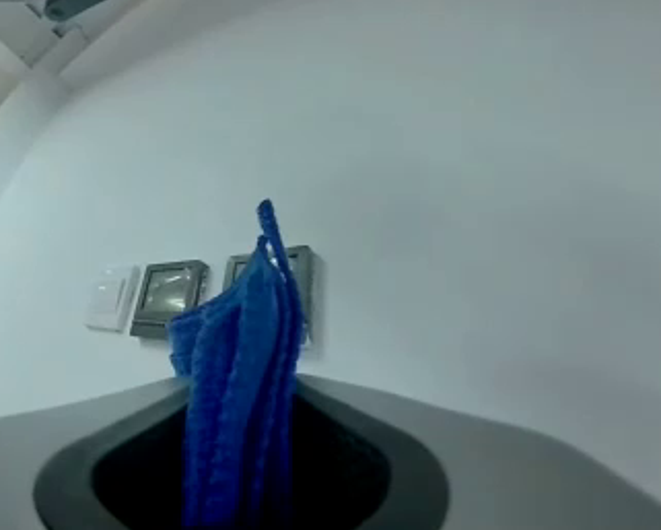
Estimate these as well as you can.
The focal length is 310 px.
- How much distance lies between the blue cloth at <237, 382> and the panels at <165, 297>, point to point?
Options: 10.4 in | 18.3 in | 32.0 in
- 10.4 in
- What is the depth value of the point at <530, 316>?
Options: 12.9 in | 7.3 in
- 7.3 in
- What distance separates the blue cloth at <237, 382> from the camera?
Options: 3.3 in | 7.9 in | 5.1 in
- 3.3 in
